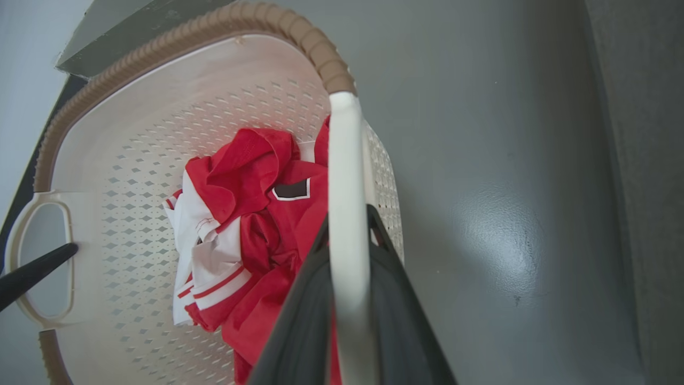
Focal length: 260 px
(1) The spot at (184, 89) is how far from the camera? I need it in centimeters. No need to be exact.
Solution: 18 cm.
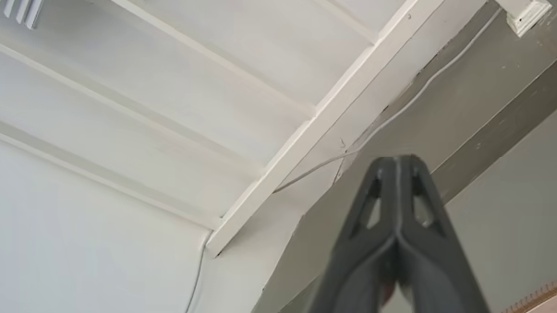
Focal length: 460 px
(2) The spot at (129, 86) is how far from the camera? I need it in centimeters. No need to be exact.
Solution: 111 cm.
